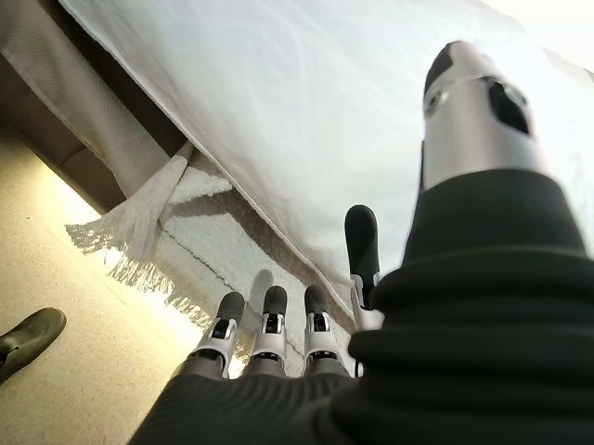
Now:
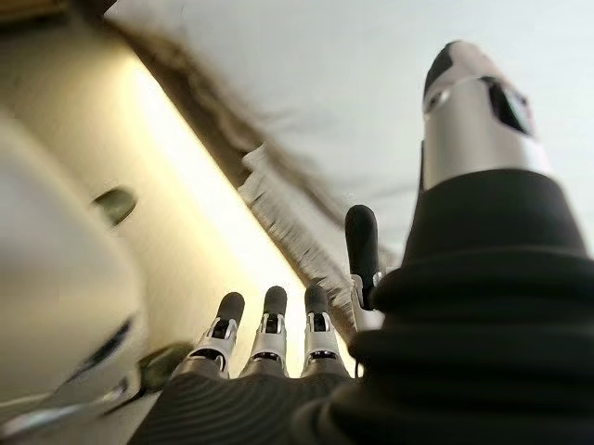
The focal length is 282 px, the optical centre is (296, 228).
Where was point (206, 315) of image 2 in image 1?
hidden
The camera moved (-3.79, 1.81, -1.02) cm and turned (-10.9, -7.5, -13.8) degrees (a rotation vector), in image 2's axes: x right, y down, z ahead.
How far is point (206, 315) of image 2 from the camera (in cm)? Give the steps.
In image 1: hidden, so can't triangulate
Depth by eye ~ 54.1 cm
